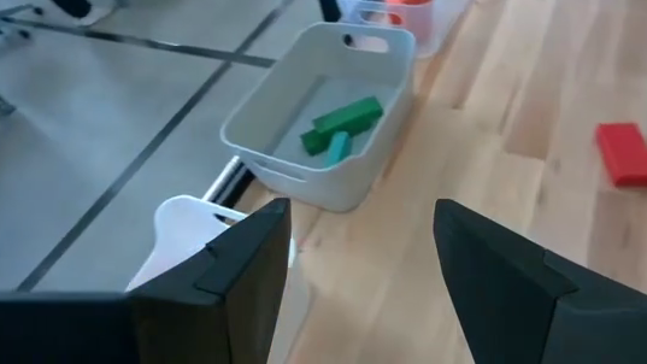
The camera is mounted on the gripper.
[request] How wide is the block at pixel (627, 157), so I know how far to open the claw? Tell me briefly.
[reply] About 3.7 centimeters.
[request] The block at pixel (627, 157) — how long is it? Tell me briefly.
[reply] Estimated 6.2 centimeters.
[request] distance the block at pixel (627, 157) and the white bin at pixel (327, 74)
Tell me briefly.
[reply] Roughly 32.7 centimeters in a straight line.
